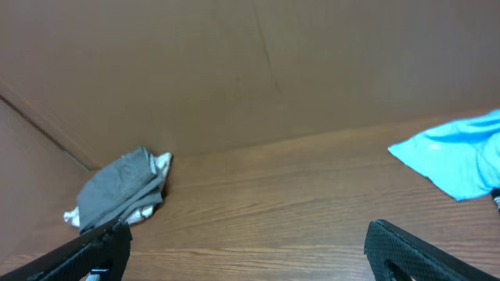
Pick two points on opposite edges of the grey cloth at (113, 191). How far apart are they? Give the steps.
Real span: about 26.7 cm
Edge pixels: (78, 207), (159, 171)
Apparent span = sqrt((159 - 78)^2 + (207 - 171)^2) = 89 px
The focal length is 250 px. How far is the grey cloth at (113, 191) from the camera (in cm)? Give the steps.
Distance from the camera = focal length * real span / apparent span = 250 * 26.7 / 89 = 75.0 cm
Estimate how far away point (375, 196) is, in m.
0.567
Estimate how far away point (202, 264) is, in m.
0.572
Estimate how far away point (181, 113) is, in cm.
81.8
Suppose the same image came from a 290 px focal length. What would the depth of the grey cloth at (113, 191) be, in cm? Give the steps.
Distance from the camera = focal length * real span / apparent span = 290 * 26.7 / 89 = 87.0 cm
